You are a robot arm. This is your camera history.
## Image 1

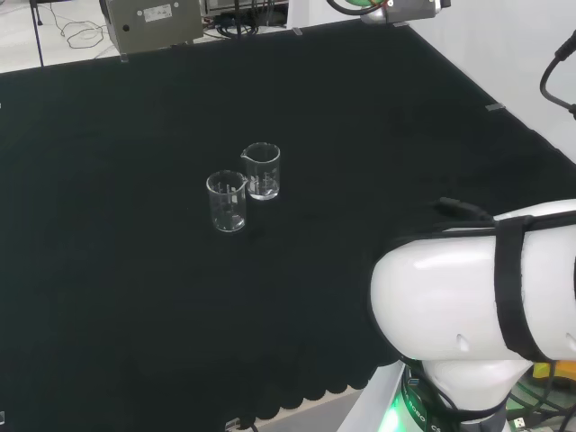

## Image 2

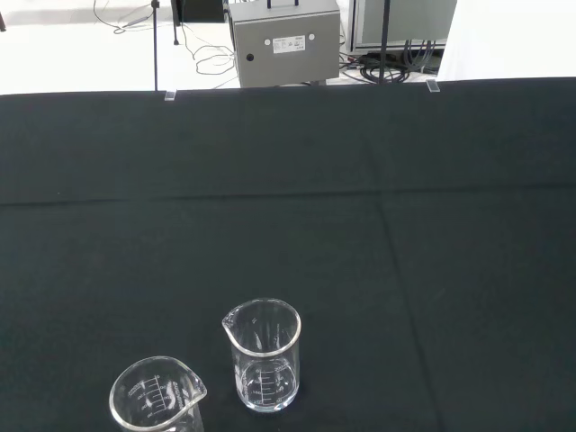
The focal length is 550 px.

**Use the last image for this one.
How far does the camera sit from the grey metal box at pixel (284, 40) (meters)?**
roughly 2.03 m

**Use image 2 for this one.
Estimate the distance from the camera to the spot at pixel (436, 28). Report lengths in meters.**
roughly 2.20 m

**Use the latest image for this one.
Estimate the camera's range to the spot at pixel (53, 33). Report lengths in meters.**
roughly 2.81 m

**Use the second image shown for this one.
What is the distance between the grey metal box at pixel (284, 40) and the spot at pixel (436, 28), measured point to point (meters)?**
roughly 0.64 m

